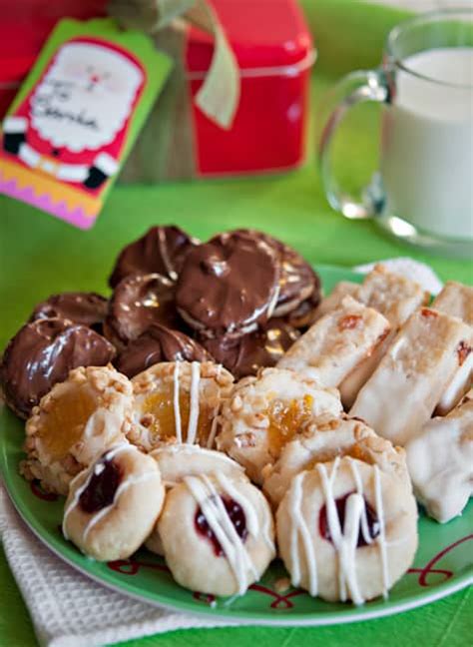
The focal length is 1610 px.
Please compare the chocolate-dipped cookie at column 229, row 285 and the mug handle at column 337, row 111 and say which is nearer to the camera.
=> the chocolate-dipped cookie
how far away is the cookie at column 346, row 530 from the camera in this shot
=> 51.5 cm
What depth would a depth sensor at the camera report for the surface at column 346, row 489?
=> 52.1 cm
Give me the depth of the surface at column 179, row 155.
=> 78.2 cm
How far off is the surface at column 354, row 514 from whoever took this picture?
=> 51.6 cm
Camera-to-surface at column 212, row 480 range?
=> 52.7 cm
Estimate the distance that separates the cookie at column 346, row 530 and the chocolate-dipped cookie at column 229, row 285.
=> 13.3 cm
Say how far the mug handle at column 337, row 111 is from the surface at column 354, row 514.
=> 26.0 cm
